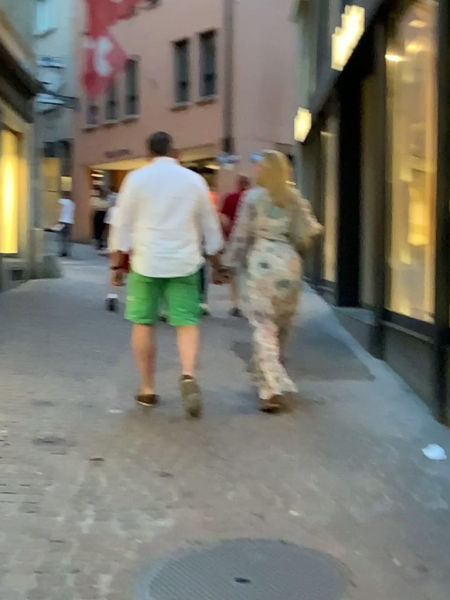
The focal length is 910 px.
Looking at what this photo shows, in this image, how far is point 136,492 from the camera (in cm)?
395

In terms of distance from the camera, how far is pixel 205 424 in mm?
4978

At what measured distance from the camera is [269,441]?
4.63 metres

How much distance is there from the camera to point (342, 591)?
2941 millimetres

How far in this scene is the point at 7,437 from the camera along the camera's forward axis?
15.6ft

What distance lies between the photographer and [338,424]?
4.87 meters

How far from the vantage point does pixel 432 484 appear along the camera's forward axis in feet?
12.9

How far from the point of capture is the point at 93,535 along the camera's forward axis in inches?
138
